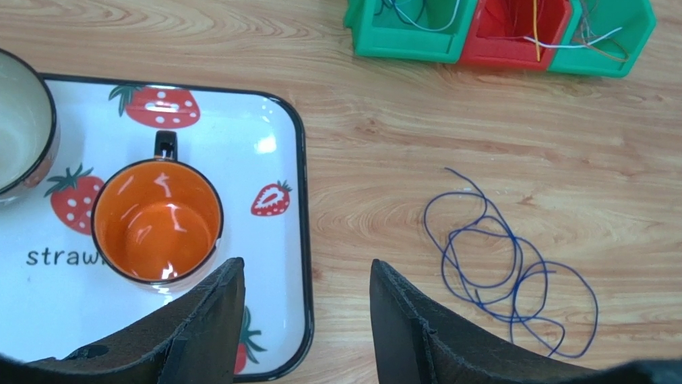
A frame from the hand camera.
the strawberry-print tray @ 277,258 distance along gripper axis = 14 centimetres.
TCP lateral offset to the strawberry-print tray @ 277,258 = Left by 3 centimetres.
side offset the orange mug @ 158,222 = Left by 13 centimetres.
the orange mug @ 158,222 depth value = 37 centimetres.
